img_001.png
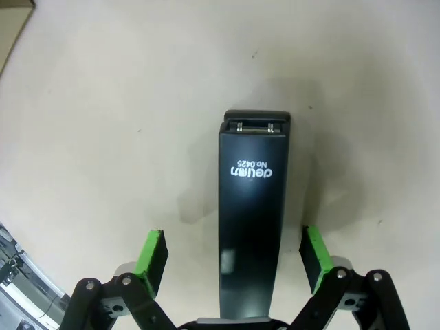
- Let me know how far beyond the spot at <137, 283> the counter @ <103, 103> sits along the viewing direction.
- 4.1 cm
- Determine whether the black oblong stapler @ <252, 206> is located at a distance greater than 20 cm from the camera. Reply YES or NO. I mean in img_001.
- NO
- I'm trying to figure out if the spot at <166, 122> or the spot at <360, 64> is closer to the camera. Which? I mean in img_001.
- the spot at <360, 64>
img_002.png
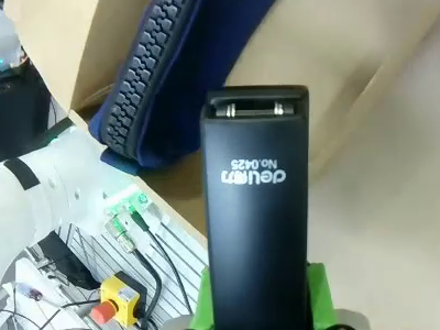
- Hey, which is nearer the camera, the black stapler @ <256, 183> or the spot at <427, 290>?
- the black stapler @ <256, 183>
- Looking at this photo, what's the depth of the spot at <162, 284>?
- 68.1 cm
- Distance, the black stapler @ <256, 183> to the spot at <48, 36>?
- 28.4 cm
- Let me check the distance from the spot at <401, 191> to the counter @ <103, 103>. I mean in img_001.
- 18.9 cm
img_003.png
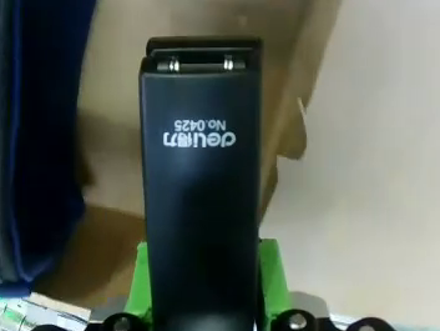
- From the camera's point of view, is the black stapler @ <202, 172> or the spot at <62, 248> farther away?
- the spot at <62, 248>
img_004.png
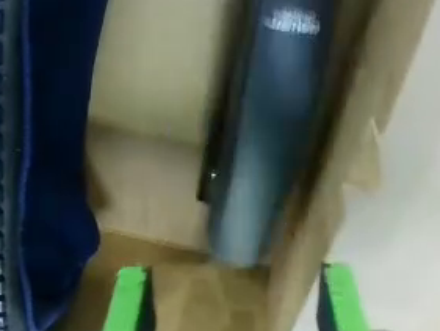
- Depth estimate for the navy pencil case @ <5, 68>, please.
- 12.5 cm
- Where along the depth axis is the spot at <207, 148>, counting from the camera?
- 25.1 cm
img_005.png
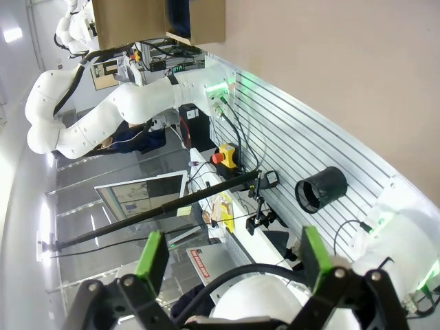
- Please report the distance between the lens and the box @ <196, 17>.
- 45.7 cm
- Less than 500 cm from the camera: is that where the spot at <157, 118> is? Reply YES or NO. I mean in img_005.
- YES
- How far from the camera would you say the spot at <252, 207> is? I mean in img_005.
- 89.5 cm
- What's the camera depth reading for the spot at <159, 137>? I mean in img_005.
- 291.7 cm
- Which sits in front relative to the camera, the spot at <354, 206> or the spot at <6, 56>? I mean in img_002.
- the spot at <354, 206>
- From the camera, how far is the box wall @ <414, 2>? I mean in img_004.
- 14.6 cm
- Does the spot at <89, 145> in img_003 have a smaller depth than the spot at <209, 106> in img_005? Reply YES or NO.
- YES
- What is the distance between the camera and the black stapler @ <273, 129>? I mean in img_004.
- 19.7 cm
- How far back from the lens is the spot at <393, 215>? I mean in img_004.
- 26.4 cm
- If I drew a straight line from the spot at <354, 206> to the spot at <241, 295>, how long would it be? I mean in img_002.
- 20.6 cm
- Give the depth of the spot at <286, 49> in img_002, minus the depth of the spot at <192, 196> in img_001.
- 12.6 cm
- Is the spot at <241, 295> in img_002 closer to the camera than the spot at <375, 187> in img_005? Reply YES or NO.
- YES
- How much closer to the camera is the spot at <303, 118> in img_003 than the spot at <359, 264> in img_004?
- 12.6 cm
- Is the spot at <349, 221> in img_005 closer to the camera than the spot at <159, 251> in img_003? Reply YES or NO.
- NO
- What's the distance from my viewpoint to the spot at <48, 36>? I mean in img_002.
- 30.7 cm
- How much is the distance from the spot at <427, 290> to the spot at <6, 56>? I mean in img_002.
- 219.2 cm
